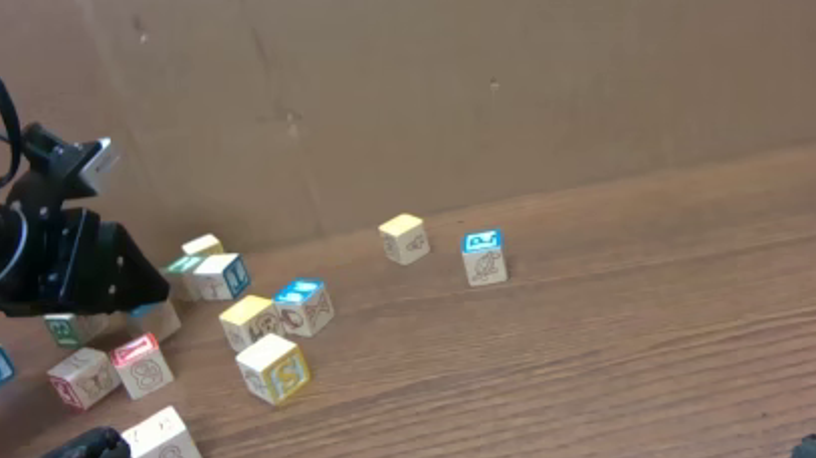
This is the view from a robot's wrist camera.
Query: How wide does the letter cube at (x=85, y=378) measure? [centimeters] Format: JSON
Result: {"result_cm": 4.0}
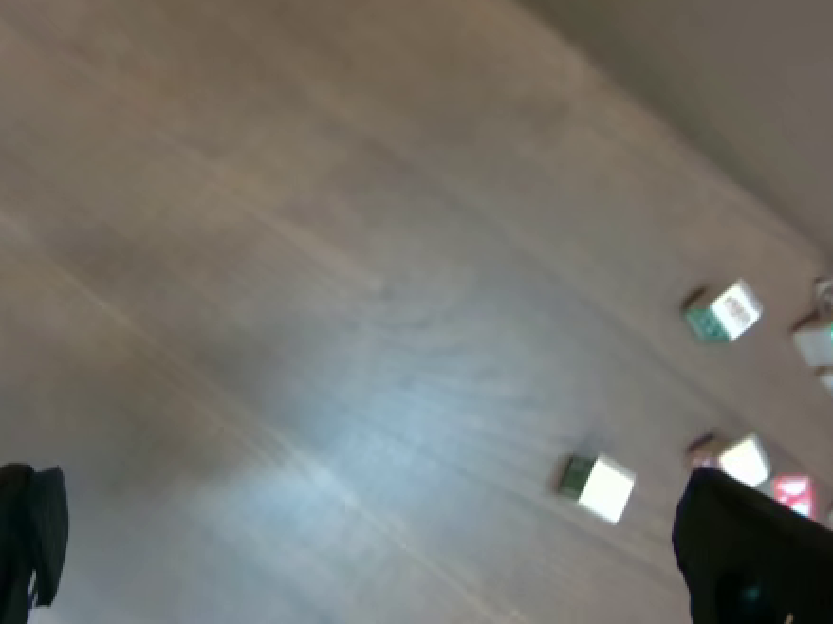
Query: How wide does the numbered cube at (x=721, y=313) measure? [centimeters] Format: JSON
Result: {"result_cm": 4.9}
